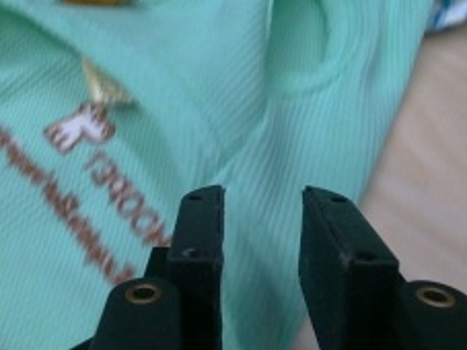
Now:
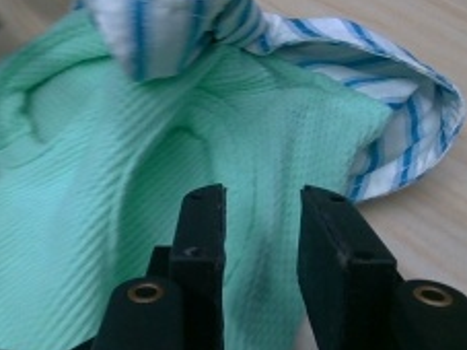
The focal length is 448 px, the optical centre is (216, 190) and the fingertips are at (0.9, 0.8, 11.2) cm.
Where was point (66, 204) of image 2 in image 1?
[219, 20]
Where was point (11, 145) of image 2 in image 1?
out of view
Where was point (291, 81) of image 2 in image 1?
out of view
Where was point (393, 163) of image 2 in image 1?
out of view
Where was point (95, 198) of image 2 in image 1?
[244, 16]
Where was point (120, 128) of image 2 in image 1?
out of view
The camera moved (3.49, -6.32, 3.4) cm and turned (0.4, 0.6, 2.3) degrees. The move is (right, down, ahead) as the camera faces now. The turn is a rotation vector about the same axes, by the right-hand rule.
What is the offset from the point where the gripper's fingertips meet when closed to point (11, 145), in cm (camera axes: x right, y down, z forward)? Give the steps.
In image 1: out of view, so can't triangulate
Depth by eye ≈ 15.2 cm
Right of the camera = (x - centre x) · depth / focal length = (11 - 216) · 15.2 / 448 = -7.0 cm
Down from the camera = (y - centre y) · depth / focal length = (145 - 190) · 15.2 / 448 = -1.5 cm
Offset = (right, down, depth) - fingertips = (-7.0, -1.5, 15.2) - (0.9, 0.8, 11.2) = (-7.9, -2.3, 4.0) cm
Would the fingertips close on that exact spot? no
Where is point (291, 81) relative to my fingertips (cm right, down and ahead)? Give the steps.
In image 1: out of view, so can't triangulate
Depth by eye ≈ 15.1 cm
Right of the camera = (x - centre x) · depth / focal length = (291 - 216) · 15.1 / 448 = 2.5 cm
Down from the camera = (y - centre y) · depth / focal length = (81 - 190) · 15.1 / 448 = -3.7 cm
Offset = (right, down, depth) - fingertips = (2.5, -3.7, 15.1) - (0.9, 0.8, 11.2) = (1.6, -4.5, 3.9) cm
Would the fingertips close on that exact spot? no
